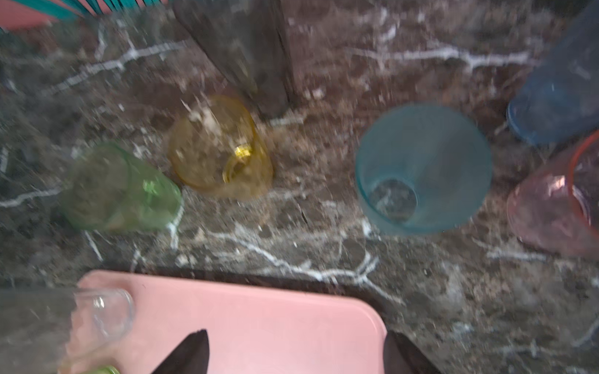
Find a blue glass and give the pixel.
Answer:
(585,87)

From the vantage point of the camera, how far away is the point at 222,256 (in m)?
0.291

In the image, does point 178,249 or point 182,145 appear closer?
point 182,145

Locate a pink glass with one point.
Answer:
(585, 190)

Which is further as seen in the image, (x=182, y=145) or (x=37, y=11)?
(x=37, y=11)

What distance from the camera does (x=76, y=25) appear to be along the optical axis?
1.449 ft

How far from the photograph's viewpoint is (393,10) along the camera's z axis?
0.324m

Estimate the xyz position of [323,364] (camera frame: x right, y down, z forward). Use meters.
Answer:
(0.024, 0.169, 0.240)

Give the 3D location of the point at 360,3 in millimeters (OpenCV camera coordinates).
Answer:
(77, -218, 335)

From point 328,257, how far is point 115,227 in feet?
0.716

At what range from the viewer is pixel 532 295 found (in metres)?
0.225

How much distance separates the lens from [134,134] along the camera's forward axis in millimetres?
362

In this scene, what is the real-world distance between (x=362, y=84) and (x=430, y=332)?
0.262m

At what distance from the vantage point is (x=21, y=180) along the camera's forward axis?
0.386 meters

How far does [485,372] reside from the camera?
217 millimetres

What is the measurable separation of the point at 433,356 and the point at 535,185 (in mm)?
164

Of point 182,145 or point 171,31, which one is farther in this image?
point 171,31

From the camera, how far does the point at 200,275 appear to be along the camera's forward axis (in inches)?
11.44

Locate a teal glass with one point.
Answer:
(423, 168)

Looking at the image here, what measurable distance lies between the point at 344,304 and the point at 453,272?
0.111 m
